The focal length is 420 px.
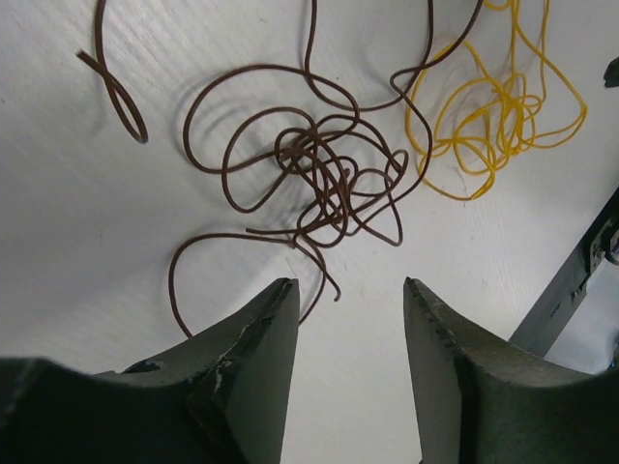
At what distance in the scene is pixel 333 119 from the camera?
0.194 metres

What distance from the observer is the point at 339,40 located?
0.182 m

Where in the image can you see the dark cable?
(321, 169)

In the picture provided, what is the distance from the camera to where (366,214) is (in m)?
0.228

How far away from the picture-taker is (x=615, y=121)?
0.374m

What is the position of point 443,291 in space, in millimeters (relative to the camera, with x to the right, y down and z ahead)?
(101, 45, 301)

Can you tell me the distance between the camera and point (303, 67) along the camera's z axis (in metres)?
0.177

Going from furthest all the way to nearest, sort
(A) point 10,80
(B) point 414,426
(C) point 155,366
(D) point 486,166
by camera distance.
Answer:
(B) point 414,426 → (D) point 486,166 → (A) point 10,80 → (C) point 155,366

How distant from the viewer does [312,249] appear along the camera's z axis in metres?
0.215

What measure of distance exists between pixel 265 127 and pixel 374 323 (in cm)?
15.1

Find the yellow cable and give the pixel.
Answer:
[500, 120]

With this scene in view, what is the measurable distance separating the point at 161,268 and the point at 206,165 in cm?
4.6

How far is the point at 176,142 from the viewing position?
0.160 metres

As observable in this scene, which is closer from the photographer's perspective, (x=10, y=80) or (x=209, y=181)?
(x=10, y=80)

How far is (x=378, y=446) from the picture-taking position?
0.328m

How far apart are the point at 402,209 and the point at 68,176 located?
168mm

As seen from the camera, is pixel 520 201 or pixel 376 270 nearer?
pixel 376 270

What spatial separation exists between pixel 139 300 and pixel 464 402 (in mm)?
148

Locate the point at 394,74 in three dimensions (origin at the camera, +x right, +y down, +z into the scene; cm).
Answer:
(4.3, -7.9, 20.3)
